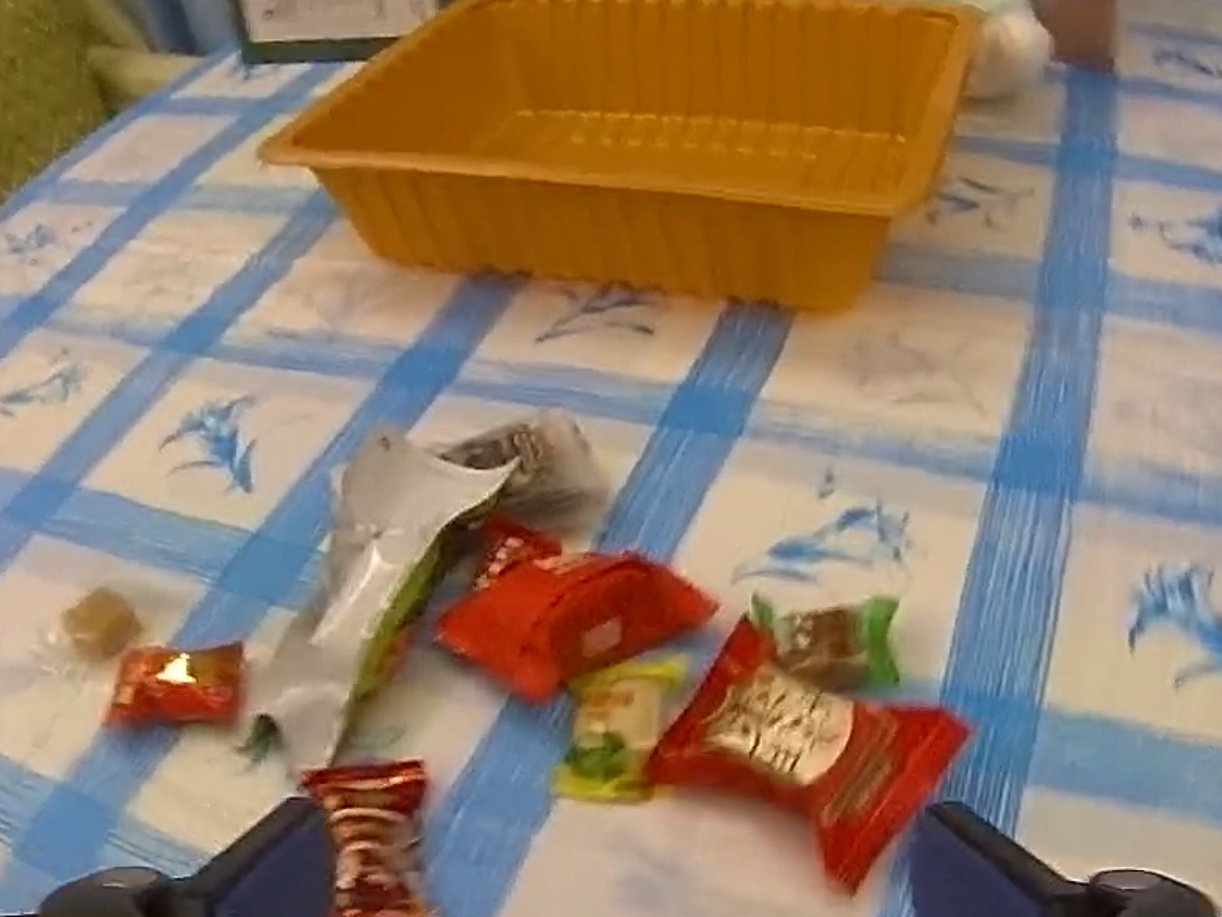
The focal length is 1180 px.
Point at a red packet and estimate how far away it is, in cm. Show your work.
Pixel: (585, 612)
Endpoints: (473, 661), (662, 566)
Span in the image = √((662 − 473)² + (661 − 566)²) = 212 px
Physical span ≈ 5.9 cm
Depth = focal length × physical span ÷ span in the image = 1180 × 5.9 ÷ 212 = 32.8 cm
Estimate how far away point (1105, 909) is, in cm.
8.9
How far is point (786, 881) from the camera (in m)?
0.276
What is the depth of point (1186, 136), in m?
0.520
